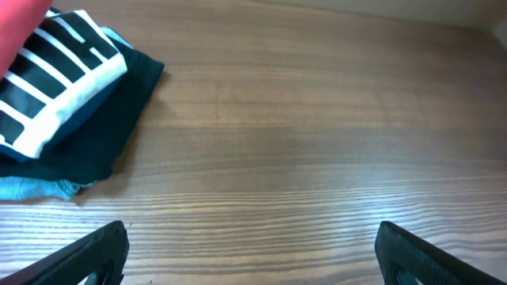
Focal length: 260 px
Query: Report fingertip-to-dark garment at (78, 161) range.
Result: 0.311 m
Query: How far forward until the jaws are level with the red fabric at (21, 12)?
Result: 0.208 m
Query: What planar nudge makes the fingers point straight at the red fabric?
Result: 0.225 m to the left, 0.078 m up
